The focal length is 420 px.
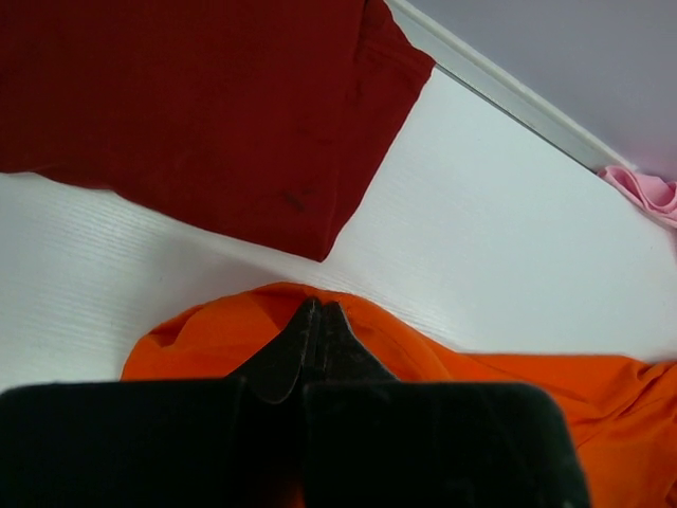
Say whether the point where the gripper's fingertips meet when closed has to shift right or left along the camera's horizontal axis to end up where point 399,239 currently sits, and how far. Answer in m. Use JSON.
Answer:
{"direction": "right", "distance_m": 0.053}

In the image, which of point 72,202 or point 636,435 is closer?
point 72,202

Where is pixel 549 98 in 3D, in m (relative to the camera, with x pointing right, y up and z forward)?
(0.203, 0.157, 0.400)

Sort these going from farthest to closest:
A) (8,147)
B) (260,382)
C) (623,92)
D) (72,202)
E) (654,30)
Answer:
(623,92), (654,30), (72,202), (8,147), (260,382)

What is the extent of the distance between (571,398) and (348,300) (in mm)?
271

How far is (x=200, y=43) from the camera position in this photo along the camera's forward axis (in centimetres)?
25.4

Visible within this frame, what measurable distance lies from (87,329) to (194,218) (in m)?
0.097

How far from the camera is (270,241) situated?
29.2cm

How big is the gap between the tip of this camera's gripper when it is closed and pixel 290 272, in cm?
16.2

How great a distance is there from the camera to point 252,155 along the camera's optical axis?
274 millimetres

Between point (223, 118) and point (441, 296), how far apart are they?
0.223 meters

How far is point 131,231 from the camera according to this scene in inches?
10.56

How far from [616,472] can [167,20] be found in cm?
57.2

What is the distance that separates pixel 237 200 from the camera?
0.274m

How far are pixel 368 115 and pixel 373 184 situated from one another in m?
0.053

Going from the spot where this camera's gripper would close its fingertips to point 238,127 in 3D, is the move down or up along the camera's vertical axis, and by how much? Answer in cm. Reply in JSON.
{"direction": "up", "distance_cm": 10.2}

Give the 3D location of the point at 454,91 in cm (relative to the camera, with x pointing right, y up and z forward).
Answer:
(9.8, 14.6, 35.7)

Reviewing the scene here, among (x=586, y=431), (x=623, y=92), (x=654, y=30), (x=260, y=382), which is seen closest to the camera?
(x=260, y=382)

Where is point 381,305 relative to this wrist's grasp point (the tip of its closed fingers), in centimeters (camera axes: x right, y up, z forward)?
(3.8, -2.1, 18.7)

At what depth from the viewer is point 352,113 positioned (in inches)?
12.19

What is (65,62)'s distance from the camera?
233 mm

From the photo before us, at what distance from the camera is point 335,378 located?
0.078 meters

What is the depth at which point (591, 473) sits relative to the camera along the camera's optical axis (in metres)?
0.423

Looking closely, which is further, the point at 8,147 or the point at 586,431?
the point at 586,431

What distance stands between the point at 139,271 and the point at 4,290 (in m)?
0.073

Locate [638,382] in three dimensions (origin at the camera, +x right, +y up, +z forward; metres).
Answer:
(0.320, -0.132, 0.442)
